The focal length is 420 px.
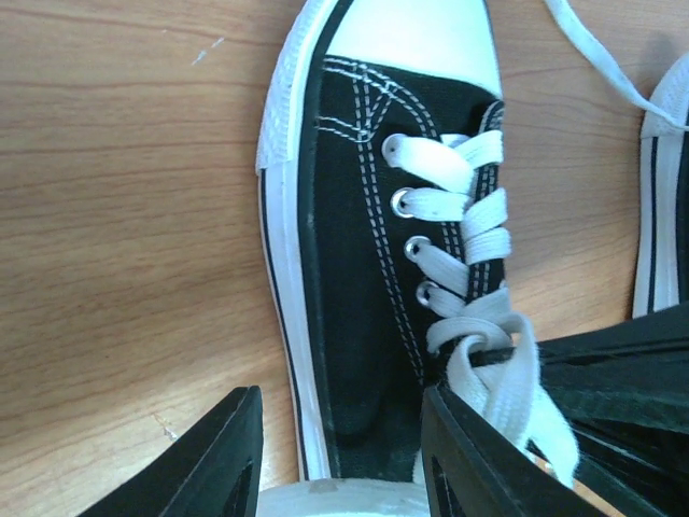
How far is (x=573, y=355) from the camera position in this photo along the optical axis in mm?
106

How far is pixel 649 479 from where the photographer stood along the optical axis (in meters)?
0.109

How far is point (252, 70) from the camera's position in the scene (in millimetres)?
145

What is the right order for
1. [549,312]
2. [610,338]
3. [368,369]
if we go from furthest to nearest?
[549,312], [368,369], [610,338]

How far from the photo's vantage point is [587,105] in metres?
0.258

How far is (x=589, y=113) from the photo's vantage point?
0.849 ft

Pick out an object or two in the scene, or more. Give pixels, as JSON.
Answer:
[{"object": "loose lace", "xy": [602, 67]}]

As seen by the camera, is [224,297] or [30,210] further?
[224,297]

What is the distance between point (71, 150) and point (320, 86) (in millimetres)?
73

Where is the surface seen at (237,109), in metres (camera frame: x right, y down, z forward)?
(-0.035, -0.051, 0.142)

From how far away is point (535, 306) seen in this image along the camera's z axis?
22.3 cm

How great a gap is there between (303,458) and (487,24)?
6.44 inches

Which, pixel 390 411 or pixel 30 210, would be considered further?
pixel 390 411

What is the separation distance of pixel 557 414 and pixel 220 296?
101 mm

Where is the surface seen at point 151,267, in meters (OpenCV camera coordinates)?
(-0.057, 0.002, 0.126)

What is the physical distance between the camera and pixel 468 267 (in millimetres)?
129

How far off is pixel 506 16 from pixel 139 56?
0.616ft

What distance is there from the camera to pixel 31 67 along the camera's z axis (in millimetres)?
112
